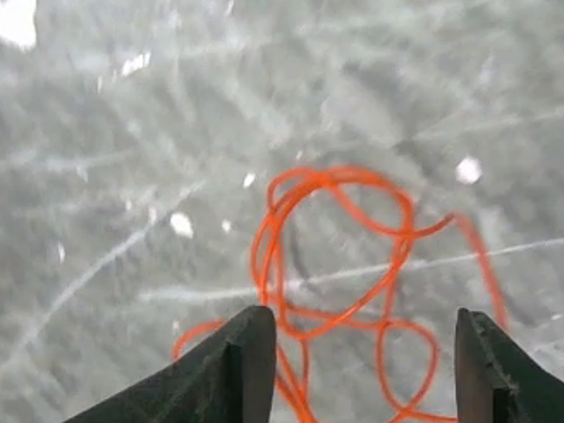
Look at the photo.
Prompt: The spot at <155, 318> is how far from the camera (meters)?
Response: ~0.267m

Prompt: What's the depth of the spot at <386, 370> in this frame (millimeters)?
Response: ~249mm

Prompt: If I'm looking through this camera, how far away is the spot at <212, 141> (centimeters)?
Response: ~23.8cm

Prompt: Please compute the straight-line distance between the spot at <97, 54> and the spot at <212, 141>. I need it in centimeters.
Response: ~4.3cm

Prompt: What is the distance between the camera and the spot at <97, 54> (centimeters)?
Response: ~23.9cm

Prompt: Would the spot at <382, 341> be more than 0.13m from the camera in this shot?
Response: yes

